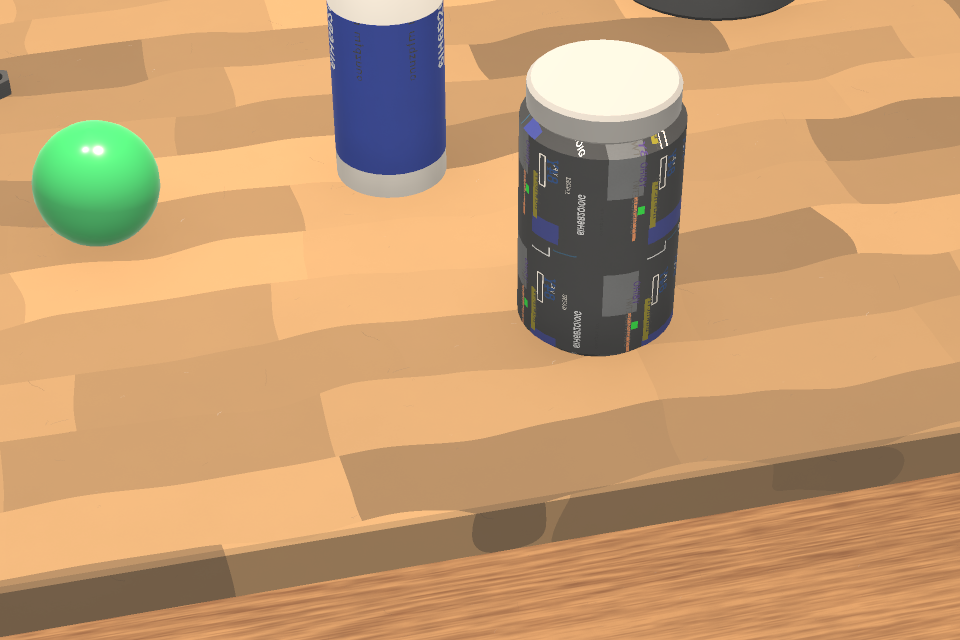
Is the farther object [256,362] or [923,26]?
[923,26]

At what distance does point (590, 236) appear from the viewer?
857mm

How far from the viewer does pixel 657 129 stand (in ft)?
2.734

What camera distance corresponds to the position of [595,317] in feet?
2.904

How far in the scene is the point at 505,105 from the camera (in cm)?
109.2

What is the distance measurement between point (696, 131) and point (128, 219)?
33.1 cm

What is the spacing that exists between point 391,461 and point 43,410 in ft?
0.557

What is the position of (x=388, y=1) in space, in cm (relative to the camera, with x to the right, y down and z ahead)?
(-4.6, -16.2, 94.3)

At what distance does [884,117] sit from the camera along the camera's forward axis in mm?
1080

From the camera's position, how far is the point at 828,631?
1.988 m

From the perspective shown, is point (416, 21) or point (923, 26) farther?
point (923, 26)

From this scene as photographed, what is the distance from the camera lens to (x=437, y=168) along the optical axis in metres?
1.022

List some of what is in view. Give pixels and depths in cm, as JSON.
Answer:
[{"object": "jar", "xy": [599, 196], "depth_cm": 84.2}]

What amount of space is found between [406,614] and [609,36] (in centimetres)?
100.0

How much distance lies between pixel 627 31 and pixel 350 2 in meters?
0.266

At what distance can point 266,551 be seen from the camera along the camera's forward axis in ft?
2.653

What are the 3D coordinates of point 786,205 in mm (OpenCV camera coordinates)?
(167, -62, 1009)

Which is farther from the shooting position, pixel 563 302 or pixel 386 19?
pixel 386 19
